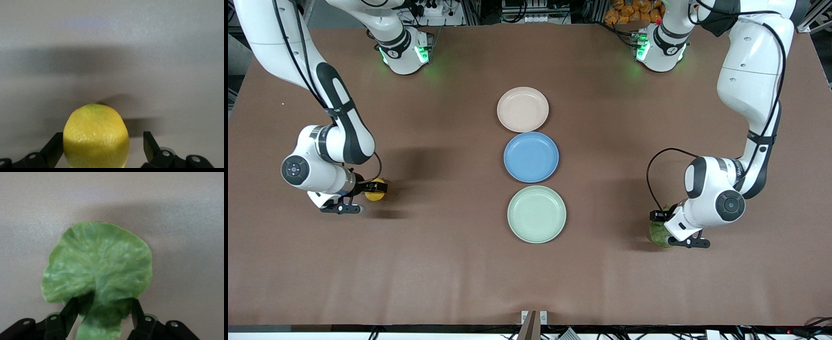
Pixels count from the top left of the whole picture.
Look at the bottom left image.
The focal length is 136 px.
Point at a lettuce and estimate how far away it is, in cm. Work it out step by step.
Location: (99, 266)
Edge pixels: (49, 255), (130, 301)
Span in pixels = √((130 - 49)² + (301 - 255)²) = 93 px
True span ≈ 9.4 cm
Depth = focal length × true span / span in pixels = 136 × 9.4 / 93 = 13.7 cm
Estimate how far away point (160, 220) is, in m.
0.139
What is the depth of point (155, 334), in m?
0.103
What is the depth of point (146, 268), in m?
0.136
